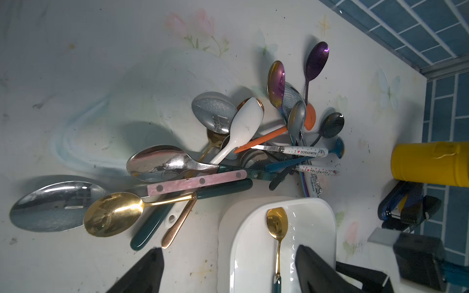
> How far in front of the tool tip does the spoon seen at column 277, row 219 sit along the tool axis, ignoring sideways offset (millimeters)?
The spoon seen at column 277, row 219 is 115 millimeters ahead.
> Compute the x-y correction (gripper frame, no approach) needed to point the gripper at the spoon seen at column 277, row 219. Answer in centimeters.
Move 7.0 centimeters right and 10.6 centimeters down.
